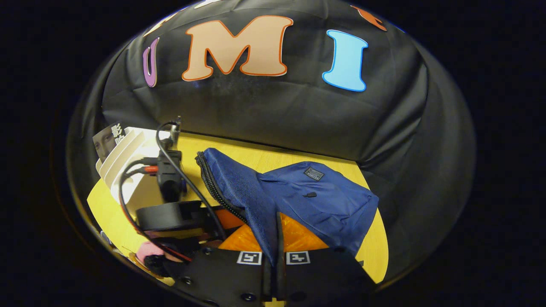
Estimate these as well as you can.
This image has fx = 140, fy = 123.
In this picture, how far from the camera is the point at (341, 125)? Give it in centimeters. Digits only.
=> 46.8
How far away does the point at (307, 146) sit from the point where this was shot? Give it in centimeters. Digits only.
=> 56.1
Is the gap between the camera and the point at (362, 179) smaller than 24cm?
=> No
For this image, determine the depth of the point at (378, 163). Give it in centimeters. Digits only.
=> 54.0
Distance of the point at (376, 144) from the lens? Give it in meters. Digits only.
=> 0.483
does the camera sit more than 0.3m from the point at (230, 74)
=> Yes
